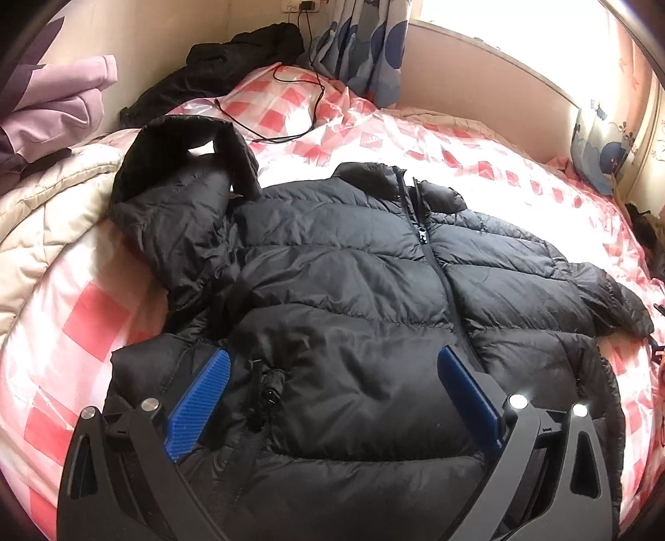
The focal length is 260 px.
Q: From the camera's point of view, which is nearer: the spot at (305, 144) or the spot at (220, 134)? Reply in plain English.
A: the spot at (220, 134)
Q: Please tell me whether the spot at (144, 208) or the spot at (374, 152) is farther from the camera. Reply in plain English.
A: The spot at (374, 152) is more distant.
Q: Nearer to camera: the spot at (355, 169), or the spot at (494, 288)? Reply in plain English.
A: I'd say the spot at (494, 288).
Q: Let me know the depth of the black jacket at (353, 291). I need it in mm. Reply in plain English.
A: It's 198 mm away.
